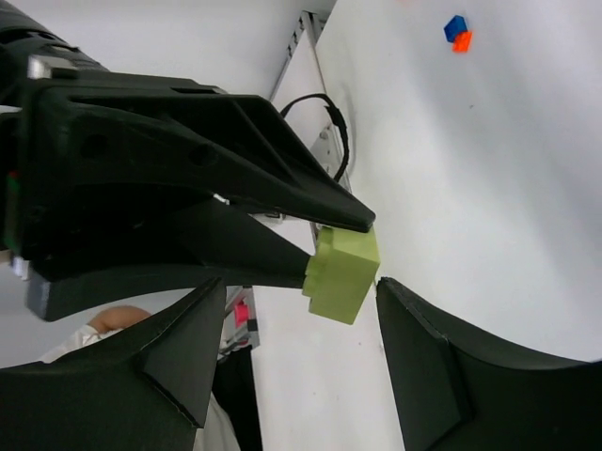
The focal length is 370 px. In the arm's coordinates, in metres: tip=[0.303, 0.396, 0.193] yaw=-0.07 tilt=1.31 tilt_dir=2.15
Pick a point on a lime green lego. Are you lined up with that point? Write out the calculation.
Lime green lego: pixel (341, 270)
Going straight down, the gripper lands at: (309, 283)
Gap right in the picture ≈ 0.012 m
Gap up in the picture ≈ 0.006 m
Picture right, in the arm's axes = (cos(yaw), sin(yaw)) = (cos(-0.07), sin(-0.07)) = (0.998, -0.070)
Picture up, in the arm's axes = (-sin(yaw), cos(yaw)) = (0.070, 0.998)
Move = gap right * picture right + gap up * picture up = 0.012 * (0.998, -0.070) + 0.006 * (0.070, 0.998) = (0.012, 0.005) m
Goal = tip + move = (0.303, 0.396) + (0.012, 0.005) = (0.315, 0.401) m
Distance to move = sqrt(0.012^2 + 0.005^2) = 0.013 m
Lined up (within 0.02 m)? 0.013 < 0.02, so yes
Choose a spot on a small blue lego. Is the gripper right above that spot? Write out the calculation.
Small blue lego: pixel (456, 25)
Going straight down, the gripper lands at: (309, 283)
Gap right in the picture ≈ -0.099 m, after correcting for the viewing angle (in raw pixels, the point is right of the landing spot)
Gap up in the picture ≈ 0.206 m
Picture right, in the arm's axes = (cos(yaw), sin(yaw)) = (cos(-0.07), sin(-0.07)) = (0.998, -0.070)
Picture up, in the arm's axes = (-sin(yaw), cos(yaw)) = (0.070, 0.998)
Move = gap right * picture right + gap up * picture up = -0.099 * (0.998, -0.070) + 0.206 * (0.070, 0.998) = (-0.084, 0.213) m
Goal = tip + move = (0.303, 0.396) + (-0.084, 0.213) = (0.219, 0.609) m
Distance to move = sqrt((-0.084)^2 + 0.213^2) = 0.229 m
Lined up (within 0.02 m)? 0.229 >= 0.02, so no
